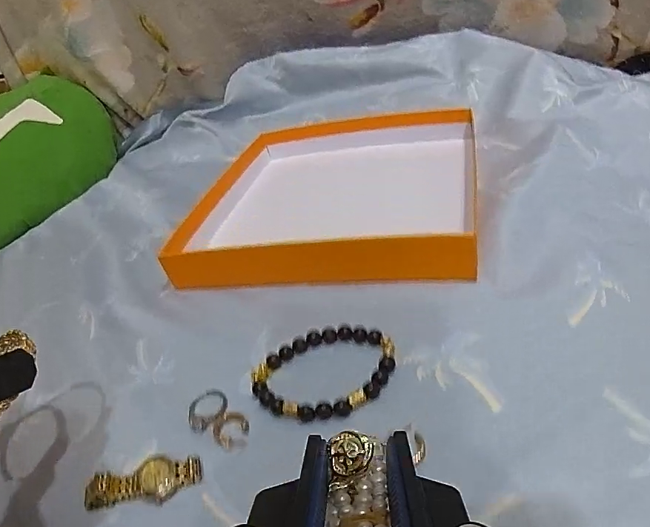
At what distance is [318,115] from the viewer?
19.56 inches

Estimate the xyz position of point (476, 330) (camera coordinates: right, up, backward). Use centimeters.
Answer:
(7.5, -3.2, -21.7)

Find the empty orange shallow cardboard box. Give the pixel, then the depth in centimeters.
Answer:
(319,270), 27.0 centimeters

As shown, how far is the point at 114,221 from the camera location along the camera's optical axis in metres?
0.451

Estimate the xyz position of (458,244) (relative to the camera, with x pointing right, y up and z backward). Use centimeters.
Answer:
(7.0, 1.1, -23.6)

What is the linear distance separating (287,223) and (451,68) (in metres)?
0.264

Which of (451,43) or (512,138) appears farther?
(451,43)

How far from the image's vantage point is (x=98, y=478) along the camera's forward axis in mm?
190

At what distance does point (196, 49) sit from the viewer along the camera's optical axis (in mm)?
571

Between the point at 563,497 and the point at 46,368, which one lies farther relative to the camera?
the point at 46,368

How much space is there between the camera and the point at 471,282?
0.809 feet

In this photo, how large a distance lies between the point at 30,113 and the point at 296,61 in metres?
0.419

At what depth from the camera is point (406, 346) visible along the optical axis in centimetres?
22.0

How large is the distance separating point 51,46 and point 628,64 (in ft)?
2.718

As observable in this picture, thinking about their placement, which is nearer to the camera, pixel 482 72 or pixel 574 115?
pixel 574 115

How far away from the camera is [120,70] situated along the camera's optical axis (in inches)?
24.02

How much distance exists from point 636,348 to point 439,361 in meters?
0.099

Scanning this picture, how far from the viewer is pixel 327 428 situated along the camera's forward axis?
192 millimetres
